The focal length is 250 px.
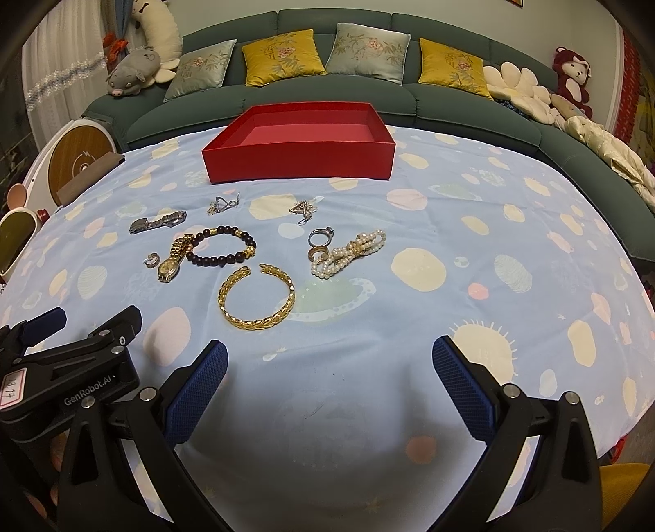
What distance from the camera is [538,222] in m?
0.25

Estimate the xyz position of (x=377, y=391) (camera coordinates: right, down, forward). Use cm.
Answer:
(3.0, 7.6, 13.8)

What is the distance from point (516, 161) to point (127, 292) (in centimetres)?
67.9

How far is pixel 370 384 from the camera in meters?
0.14

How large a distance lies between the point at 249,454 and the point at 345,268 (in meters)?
0.15

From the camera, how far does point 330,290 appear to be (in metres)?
0.19

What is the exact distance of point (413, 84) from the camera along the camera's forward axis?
39.81 inches

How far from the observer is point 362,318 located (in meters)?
0.17

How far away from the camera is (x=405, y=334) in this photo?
0.534 ft

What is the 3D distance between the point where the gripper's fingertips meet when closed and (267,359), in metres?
0.05

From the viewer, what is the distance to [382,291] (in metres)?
0.19

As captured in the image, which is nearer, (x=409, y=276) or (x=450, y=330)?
(x=450, y=330)

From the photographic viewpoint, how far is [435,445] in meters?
0.11

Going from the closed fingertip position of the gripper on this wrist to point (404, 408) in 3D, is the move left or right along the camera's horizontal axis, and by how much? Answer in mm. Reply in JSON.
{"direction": "right", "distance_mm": 45}

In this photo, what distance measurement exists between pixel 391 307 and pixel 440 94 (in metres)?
1.13

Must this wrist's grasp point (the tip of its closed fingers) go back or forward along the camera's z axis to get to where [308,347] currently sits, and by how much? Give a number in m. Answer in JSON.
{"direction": "forward", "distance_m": 0.029}

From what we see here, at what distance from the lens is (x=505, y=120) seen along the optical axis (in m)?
0.79

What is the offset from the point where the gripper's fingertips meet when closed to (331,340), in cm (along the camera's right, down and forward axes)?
(0.1, 1.3, 3.2)

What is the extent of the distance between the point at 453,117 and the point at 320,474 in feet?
3.73

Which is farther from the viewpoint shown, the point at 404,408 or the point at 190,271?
the point at 190,271

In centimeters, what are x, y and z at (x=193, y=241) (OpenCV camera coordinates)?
(-13.4, -2.4, 22.5)

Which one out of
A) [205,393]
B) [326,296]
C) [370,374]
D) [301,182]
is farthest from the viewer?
[301,182]

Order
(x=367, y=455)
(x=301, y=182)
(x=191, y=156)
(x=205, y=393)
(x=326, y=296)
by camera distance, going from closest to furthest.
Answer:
(x=205, y=393) → (x=367, y=455) → (x=326, y=296) → (x=301, y=182) → (x=191, y=156)

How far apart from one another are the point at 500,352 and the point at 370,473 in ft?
0.41

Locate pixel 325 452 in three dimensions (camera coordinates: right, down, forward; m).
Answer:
(-0.001, 0.105, 0.113)

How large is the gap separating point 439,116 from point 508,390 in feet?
3.50

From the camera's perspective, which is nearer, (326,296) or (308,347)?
(308,347)
